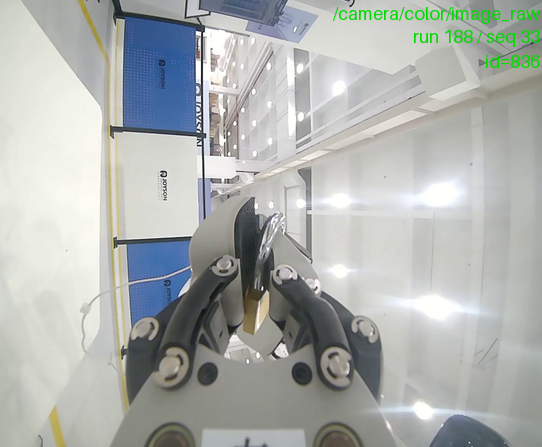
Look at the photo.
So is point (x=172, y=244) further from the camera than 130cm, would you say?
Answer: yes
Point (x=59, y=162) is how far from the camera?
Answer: 35.3cm
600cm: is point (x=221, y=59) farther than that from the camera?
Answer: yes
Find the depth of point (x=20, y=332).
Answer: 25.6cm
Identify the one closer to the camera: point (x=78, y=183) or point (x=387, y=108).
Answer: point (x=78, y=183)
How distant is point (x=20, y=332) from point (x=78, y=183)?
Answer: 29.1cm
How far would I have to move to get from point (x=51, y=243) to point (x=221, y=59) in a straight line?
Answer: 883.3cm
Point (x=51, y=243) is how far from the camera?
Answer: 33.7cm
